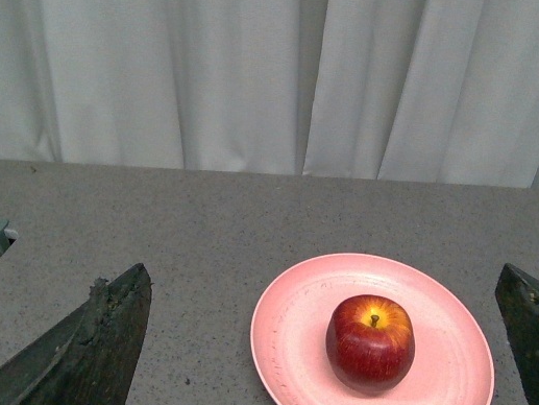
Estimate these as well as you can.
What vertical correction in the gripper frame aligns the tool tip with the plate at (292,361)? In gripper coordinates, the vertical correction needed to align with the plate at (292,361) is 0.263 meters down.
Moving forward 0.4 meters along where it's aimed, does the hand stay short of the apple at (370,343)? Nope
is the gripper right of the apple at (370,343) Nope
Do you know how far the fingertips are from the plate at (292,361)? Around 0.324 meters to the plate at (292,361).
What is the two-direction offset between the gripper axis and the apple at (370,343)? Move the gripper 0.063 meters right and 0.201 meters down.
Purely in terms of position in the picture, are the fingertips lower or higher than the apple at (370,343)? In the picture, the fingertips appear higher than the apple at (370,343).
